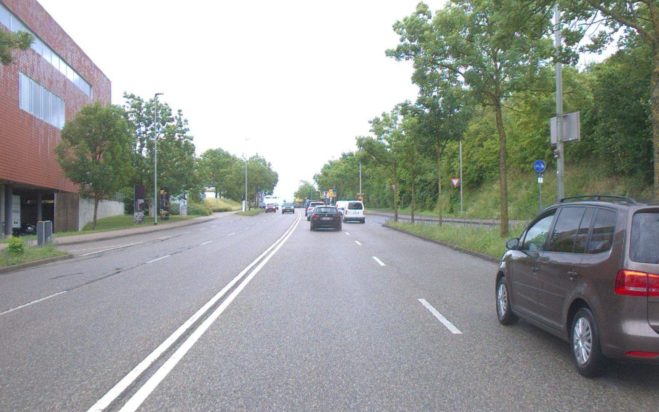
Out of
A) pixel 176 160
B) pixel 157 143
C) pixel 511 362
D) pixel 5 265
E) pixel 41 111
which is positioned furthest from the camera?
pixel 176 160

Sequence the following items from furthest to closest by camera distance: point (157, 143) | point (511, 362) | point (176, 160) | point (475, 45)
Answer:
point (176, 160)
point (157, 143)
point (475, 45)
point (511, 362)

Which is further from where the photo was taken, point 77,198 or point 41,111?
point 77,198

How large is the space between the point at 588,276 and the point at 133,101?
2231 inches

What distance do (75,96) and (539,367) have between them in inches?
2527

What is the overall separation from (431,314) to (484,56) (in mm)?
12680

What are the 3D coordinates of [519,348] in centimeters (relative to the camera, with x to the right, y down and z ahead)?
(206, 147, 729)

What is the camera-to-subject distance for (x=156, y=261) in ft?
62.3

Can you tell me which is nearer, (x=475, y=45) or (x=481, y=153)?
(x=475, y=45)

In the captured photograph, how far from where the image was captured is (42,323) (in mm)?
9087

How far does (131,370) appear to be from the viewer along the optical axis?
20.4 ft

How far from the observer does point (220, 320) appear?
884 centimetres

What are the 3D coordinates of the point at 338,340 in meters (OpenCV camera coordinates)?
(0.11, 1.45, 7.64)

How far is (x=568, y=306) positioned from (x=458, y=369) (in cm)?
137

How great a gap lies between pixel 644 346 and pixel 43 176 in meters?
54.3

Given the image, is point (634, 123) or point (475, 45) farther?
point (634, 123)

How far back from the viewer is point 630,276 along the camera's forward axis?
5.53 meters

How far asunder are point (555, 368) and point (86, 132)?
4426cm

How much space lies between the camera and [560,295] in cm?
693

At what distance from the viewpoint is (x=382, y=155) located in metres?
49.9

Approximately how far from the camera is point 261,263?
16.8 m

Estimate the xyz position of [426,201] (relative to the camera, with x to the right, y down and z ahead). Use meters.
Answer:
(10.86, -0.45, 74.98)

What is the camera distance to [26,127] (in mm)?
49333
